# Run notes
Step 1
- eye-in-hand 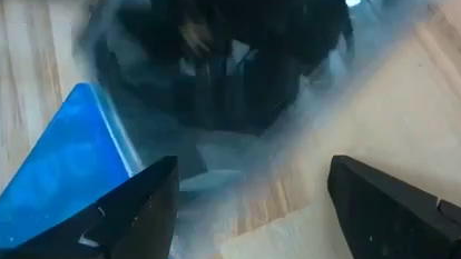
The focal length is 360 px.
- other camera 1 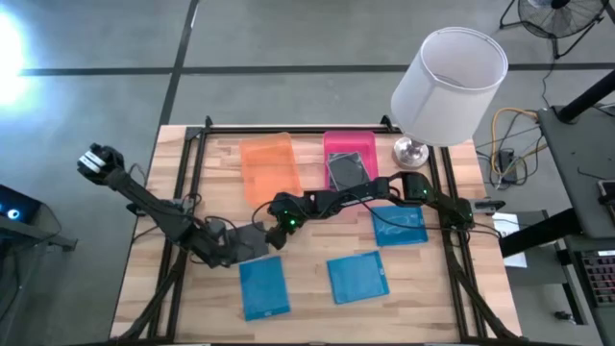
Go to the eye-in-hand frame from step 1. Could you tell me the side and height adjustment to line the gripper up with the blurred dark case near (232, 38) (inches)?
0.4 to the left, then 1.4 up
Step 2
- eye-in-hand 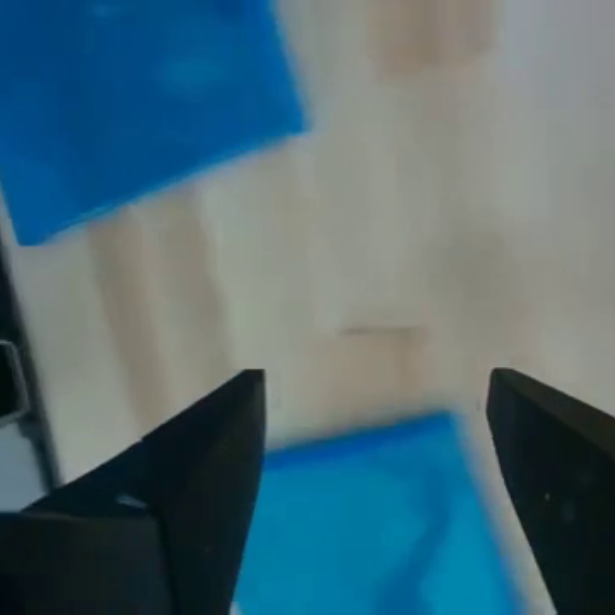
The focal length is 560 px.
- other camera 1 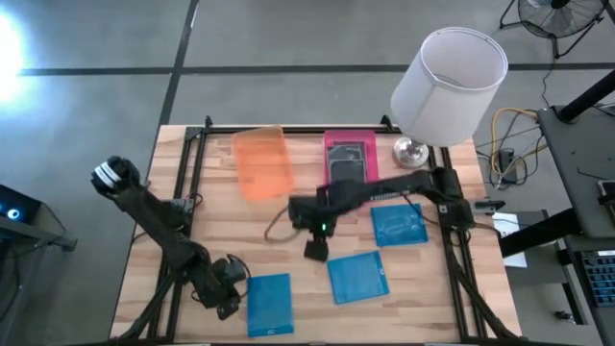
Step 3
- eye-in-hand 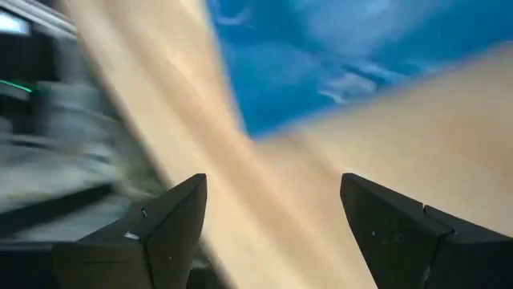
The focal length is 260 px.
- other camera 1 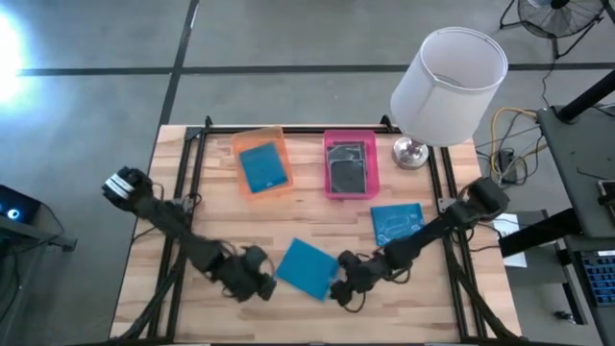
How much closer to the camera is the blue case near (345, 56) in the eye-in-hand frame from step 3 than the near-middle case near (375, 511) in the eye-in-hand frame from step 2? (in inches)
4.7
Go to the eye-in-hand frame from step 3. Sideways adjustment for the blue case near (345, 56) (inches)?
1.3 to the right
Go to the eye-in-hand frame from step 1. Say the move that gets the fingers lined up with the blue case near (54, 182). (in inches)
4.4 to the left, then 2.0 down
